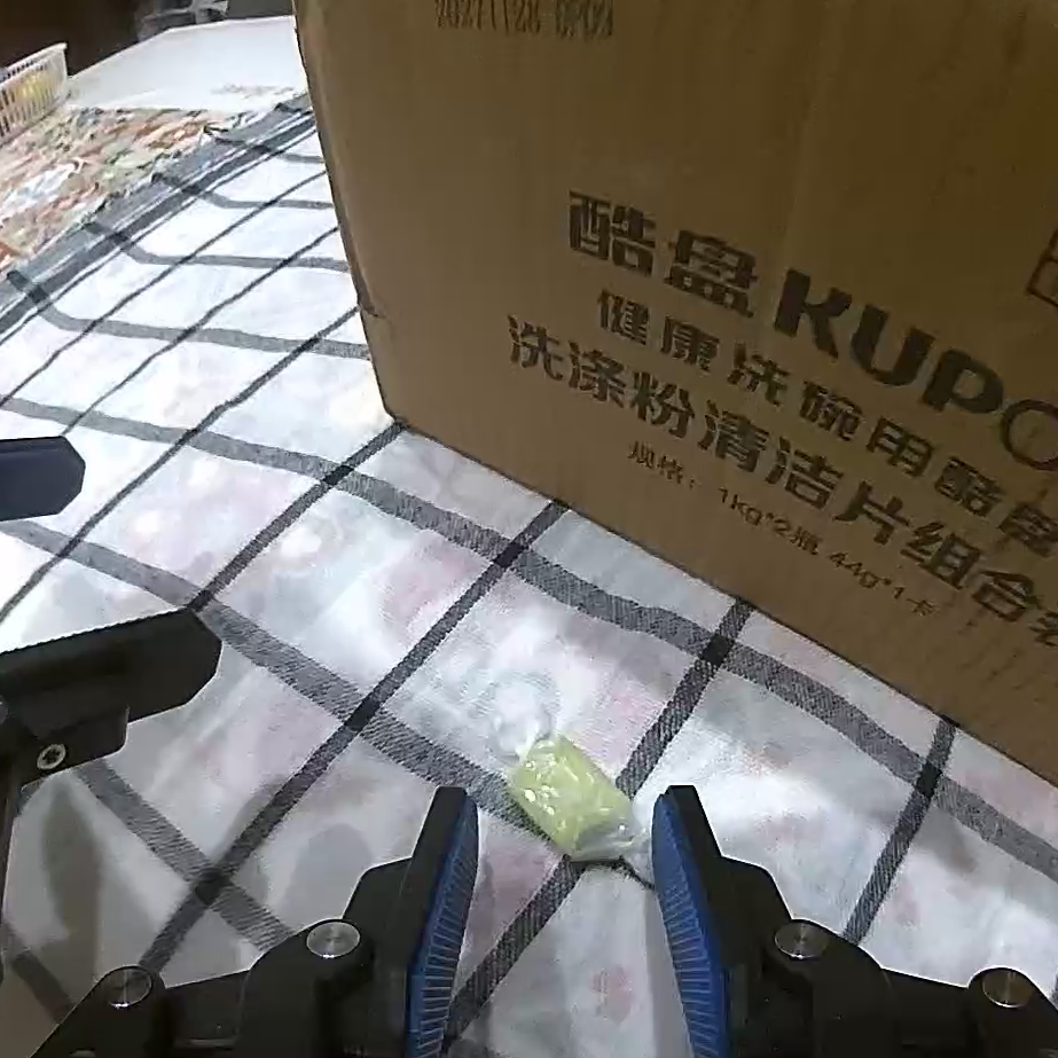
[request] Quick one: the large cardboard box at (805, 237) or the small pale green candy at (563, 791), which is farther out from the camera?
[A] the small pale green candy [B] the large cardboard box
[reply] [A] the small pale green candy
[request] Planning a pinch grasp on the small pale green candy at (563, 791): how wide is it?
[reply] 2 cm
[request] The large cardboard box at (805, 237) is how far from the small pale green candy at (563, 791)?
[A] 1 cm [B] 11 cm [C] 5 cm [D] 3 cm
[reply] [B] 11 cm
